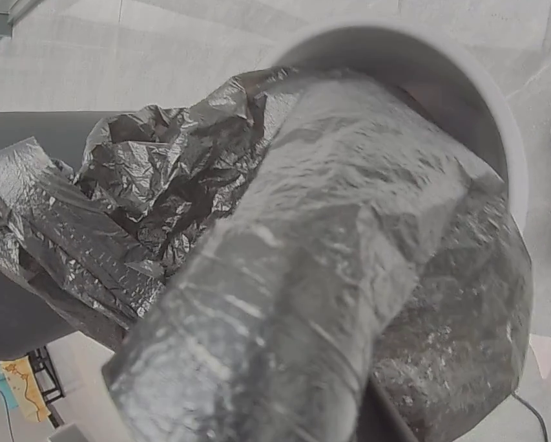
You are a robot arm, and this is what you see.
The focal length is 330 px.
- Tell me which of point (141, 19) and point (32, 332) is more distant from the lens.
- point (141, 19)
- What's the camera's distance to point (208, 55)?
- 60.7cm
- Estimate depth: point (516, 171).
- 14.7cm
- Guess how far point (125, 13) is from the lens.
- 77.9cm
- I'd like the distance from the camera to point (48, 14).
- 122.4cm
